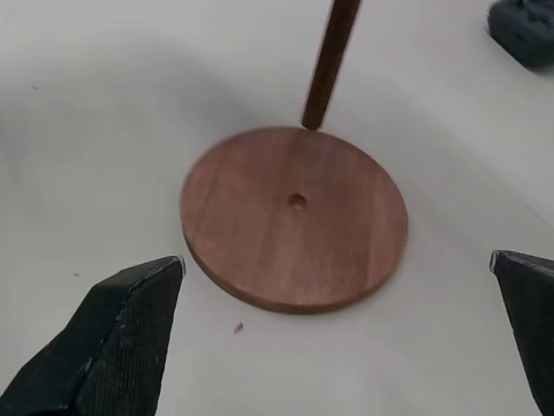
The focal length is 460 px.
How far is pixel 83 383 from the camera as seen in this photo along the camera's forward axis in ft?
0.19

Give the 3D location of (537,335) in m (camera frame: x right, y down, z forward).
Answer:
(0.048, 0.024, 0.081)

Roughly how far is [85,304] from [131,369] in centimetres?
1.3

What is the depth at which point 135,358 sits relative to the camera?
0.07 metres

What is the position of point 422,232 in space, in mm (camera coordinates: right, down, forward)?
(94, 16, 291)

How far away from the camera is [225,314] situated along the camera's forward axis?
0.786 feet

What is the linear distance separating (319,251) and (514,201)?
159 millimetres

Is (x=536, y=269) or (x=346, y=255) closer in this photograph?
(x=536, y=269)

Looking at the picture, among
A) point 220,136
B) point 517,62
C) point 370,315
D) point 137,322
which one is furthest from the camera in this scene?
point 517,62

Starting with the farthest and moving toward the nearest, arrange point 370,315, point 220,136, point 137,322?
point 220,136 > point 370,315 > point 137,322

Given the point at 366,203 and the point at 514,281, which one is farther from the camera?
the point at 366,203

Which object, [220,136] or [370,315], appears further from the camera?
[220,136]

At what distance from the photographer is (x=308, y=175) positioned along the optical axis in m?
0.30

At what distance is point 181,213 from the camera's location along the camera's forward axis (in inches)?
10.44

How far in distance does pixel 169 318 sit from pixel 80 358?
0.03 metres

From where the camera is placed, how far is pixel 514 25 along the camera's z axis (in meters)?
0.45

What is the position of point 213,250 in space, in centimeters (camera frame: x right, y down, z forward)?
(-3.5, 2.4, 25.3)

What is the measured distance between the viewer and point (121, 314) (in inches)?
2.71

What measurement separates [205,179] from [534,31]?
358mm

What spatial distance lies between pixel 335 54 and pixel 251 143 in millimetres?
107

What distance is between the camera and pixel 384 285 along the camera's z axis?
262 millimetres

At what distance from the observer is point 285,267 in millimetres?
251

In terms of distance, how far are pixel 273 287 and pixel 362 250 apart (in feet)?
0.19
